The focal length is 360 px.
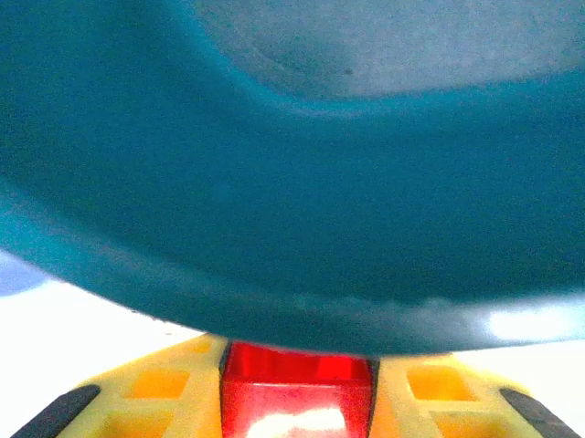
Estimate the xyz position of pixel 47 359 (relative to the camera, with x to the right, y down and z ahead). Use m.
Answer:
(-0.075, 0.043, 0.107)

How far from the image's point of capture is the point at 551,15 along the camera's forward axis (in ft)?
0.248

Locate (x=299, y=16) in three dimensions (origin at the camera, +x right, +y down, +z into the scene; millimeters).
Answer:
(1, -43, 76)

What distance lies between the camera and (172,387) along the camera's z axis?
6.5 cm

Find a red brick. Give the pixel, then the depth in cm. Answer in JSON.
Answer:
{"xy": [297, 399], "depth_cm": 6.5}

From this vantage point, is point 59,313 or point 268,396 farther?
point 59,313

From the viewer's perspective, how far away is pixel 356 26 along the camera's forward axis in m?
0.076

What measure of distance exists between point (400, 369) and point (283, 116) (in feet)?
0.189

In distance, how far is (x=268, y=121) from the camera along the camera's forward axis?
0.079 meters

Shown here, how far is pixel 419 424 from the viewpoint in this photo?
5.2cm

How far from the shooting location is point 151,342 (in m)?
0.106

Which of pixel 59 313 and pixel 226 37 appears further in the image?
pixel 59 313

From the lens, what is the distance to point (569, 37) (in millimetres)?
77

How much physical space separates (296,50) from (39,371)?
0.391 ft

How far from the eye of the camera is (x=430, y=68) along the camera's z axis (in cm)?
7.9

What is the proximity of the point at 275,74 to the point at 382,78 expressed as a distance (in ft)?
0.079

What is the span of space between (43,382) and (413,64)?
0.139m
